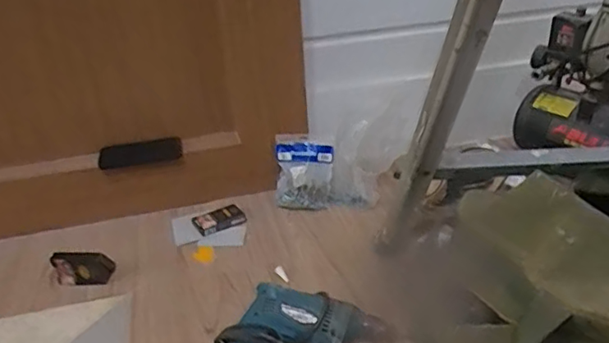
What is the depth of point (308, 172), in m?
1.111
